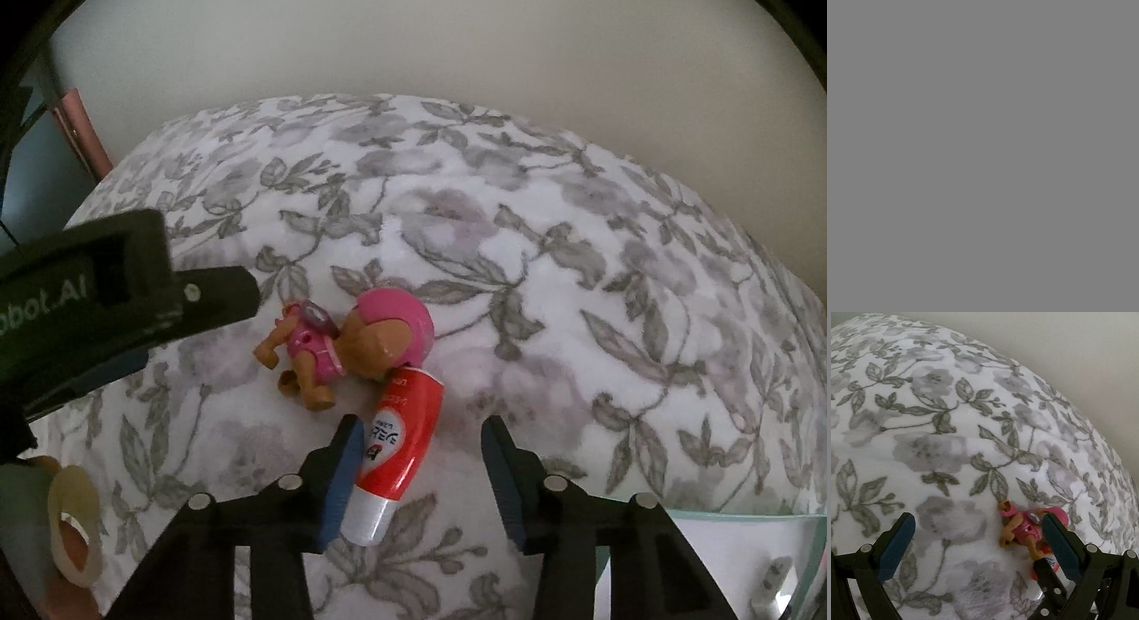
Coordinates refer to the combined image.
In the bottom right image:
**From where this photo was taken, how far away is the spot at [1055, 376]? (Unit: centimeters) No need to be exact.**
31 centimeters, roughly.

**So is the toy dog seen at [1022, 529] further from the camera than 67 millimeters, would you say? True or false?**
true

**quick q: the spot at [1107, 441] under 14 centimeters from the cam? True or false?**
false

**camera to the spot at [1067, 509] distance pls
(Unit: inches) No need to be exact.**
8 inches or so.

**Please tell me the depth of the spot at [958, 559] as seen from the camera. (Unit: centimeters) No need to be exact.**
Roughly 13 centimeters from the viewpoint.

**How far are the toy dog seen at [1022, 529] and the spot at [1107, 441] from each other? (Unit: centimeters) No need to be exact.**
35 centimeters

